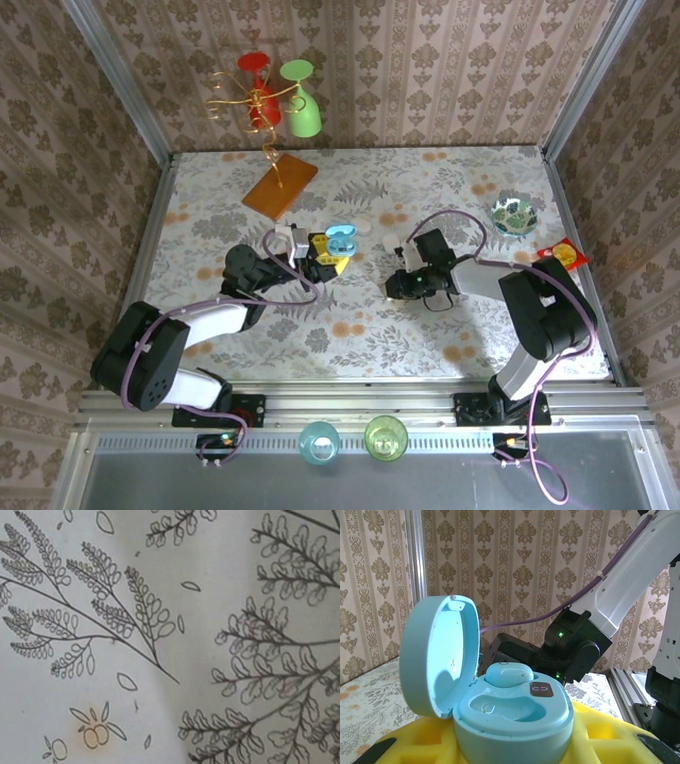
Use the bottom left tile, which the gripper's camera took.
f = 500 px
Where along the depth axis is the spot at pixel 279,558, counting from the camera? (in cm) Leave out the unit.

9.1

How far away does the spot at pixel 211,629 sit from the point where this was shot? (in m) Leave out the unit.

0.100

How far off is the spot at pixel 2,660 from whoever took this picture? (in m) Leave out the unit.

0.145

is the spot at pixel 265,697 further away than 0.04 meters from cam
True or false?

true

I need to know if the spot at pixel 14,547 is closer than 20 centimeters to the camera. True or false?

true

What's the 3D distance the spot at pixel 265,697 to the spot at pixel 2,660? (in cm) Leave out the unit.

8.5

